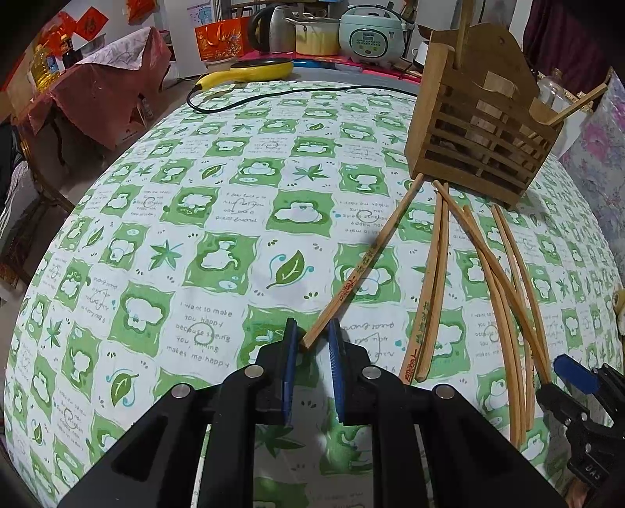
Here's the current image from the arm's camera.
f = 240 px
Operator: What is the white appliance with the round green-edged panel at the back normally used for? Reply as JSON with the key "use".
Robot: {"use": "cooking rice"}
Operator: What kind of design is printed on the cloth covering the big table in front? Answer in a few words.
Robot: Green and white checks with leaves
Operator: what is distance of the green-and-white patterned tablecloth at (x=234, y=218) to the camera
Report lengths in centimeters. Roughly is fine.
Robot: 17cm
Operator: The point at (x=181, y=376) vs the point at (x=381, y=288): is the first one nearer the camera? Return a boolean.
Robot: true
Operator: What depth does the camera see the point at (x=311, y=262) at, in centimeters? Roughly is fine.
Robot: 15cm
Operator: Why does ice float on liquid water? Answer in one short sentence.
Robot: Ice floats because it is less dense than liquid water.
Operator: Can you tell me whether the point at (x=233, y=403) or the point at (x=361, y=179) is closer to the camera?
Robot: the point at (x=233, y=403)
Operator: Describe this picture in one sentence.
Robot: A gripper with black jaws reaches over a covered table where several wooden chopsticks lie scattered near a slatted wooden holder, with kitchen items in the background.
